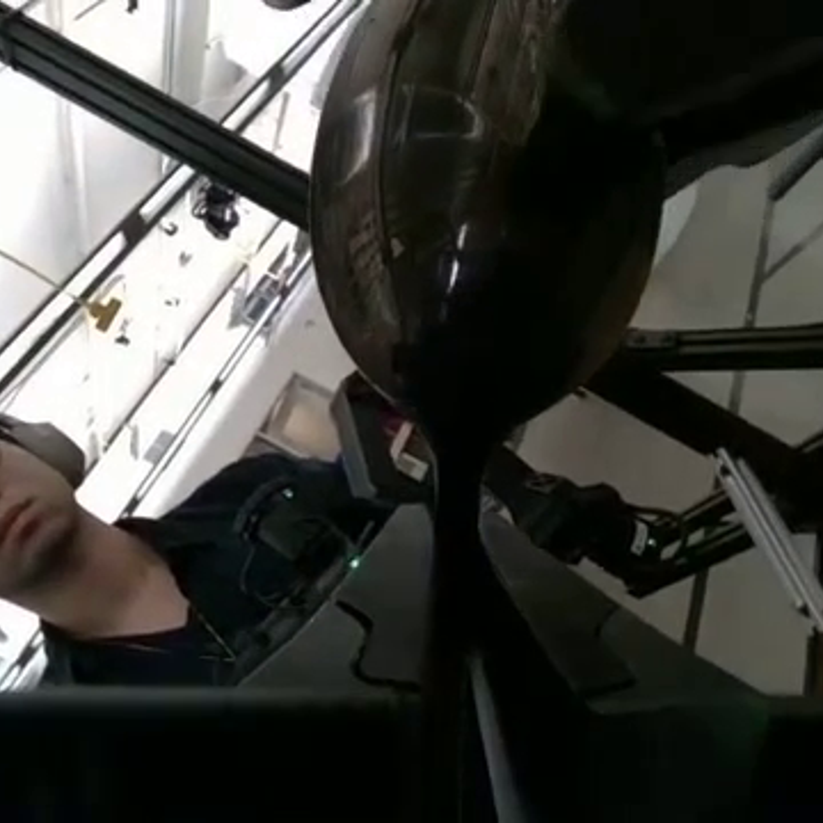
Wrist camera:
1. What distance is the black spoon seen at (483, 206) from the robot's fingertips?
4.8 centimetres
